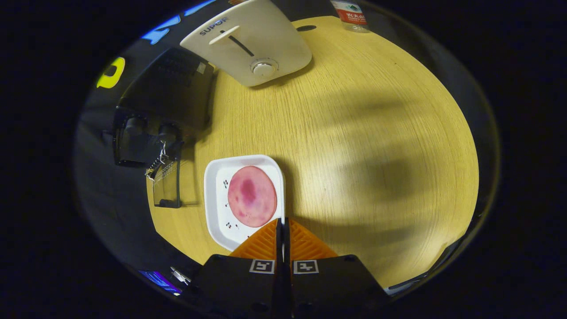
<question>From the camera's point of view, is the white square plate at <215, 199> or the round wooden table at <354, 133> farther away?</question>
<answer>the white square plate</answer>
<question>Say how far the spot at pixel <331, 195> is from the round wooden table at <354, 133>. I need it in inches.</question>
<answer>~3.1 inches</answer>
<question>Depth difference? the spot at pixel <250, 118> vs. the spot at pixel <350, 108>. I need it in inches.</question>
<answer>The spot at pixel <250, 118> sits 2.7 inches further back.</answer>
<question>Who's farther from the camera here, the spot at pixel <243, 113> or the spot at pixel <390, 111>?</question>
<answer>It's the spot at pixel <243, 113>.</answer>
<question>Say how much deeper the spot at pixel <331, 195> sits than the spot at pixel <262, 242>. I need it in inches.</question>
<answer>I'd say 1.7 inches.</answer>
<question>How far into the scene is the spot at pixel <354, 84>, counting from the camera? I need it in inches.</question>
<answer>The camera is 5.6 inches from the spot at pixel <354, 84>.</answer>
